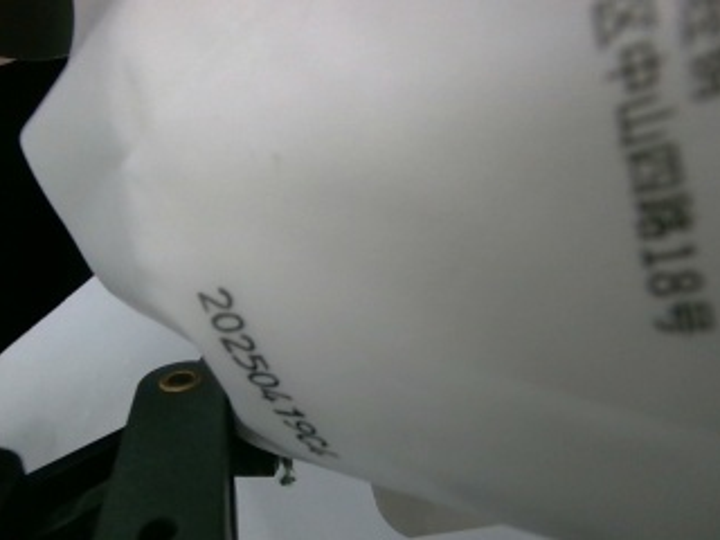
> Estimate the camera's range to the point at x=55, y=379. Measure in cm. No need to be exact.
I'd say 30 centimeters.
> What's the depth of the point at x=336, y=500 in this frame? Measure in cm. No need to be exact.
Approximately 17 centimeters.
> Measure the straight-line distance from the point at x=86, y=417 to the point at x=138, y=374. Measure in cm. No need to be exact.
About 3 centimeters apart.
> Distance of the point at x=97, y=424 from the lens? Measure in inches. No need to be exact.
About 10 inches from the camera.
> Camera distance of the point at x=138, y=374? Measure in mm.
The camera is 268 millimeters from the point at x=138, y=374.
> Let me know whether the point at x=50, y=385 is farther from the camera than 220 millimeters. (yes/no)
yes
